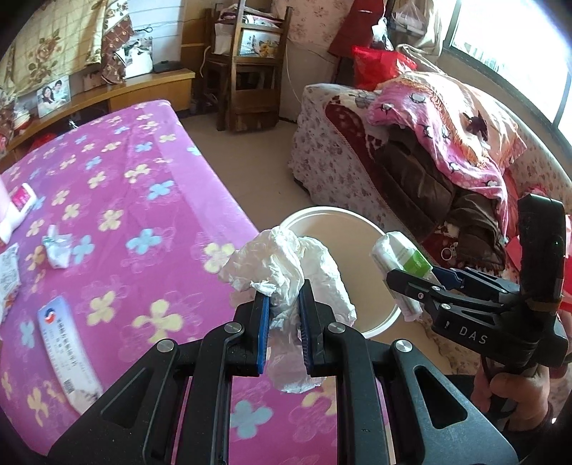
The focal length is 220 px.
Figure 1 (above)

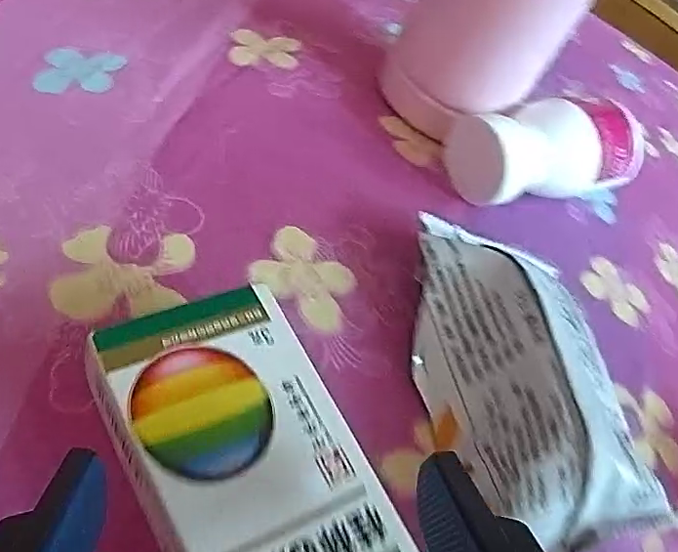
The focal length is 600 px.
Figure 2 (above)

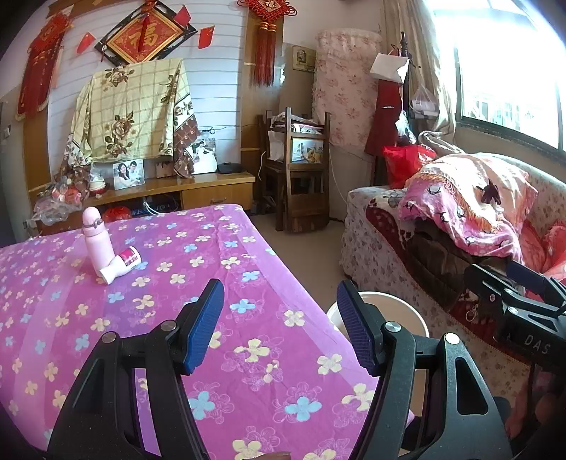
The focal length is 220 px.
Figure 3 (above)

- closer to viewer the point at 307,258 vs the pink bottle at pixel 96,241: The pink bottle at pixel 96,241.
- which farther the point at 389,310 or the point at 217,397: The point at 389,310.
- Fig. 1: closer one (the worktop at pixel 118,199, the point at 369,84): The worktop at pixel 118,199.
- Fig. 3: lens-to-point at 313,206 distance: 1602 millimeters.
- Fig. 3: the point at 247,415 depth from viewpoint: 194 millimeters.
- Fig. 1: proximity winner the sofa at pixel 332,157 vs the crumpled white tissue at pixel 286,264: The crumpled white tissue.
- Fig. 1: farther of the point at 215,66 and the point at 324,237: The point at 215,66.
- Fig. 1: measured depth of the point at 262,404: 145 millimeters.
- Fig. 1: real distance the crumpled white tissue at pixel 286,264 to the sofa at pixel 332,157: 740 millimeters.
